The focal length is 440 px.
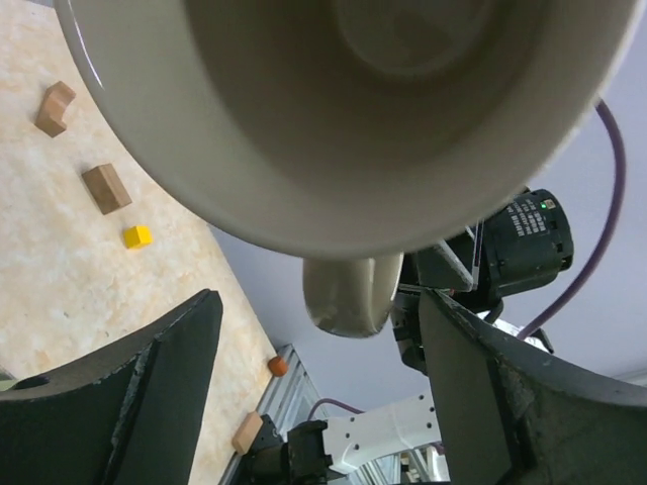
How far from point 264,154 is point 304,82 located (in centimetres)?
4.1

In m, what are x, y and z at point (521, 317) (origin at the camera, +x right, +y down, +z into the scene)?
(0.368, 0.140, 0.815)

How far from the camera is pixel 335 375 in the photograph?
959mm

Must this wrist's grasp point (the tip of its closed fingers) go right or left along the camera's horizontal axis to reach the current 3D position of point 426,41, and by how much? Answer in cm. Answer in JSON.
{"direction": "right", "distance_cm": 3.8}

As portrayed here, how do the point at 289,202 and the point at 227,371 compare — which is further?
the point at 227,371

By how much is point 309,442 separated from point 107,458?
586mm

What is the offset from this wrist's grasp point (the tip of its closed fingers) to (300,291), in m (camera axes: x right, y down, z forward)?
(-0.045, 0.082, 0.755)

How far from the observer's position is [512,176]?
2.74 inches

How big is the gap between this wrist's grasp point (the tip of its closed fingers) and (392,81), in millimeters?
82

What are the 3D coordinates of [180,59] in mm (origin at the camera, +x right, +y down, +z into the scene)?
(-32, -41, 97)

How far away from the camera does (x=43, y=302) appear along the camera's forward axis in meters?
0.45

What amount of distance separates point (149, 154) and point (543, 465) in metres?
0.09

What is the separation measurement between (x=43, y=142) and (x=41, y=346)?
256mm

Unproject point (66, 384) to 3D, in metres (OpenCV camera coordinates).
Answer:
(-0.041, 0.022, 0.068)

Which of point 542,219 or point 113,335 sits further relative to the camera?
point 113,335

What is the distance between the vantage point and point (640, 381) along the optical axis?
0.82 metres

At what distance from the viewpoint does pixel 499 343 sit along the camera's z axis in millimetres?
96

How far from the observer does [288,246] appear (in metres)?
0.08

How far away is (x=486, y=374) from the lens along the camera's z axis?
0.291 feet

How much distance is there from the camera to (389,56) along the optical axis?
15.7 centimetres

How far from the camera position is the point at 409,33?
15.3 cm

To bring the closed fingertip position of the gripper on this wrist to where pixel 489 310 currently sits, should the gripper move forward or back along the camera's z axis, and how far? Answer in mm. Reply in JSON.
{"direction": "forward", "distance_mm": 164}

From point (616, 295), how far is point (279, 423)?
654 mm

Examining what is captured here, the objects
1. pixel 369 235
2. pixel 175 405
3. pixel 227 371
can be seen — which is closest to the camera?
pixel 369 235

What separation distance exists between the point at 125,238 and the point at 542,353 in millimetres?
605

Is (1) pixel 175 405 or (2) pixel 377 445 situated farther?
(2) pixel 377 445

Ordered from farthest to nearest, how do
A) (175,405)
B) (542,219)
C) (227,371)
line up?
(227,371) > (542,219) > (175,405)
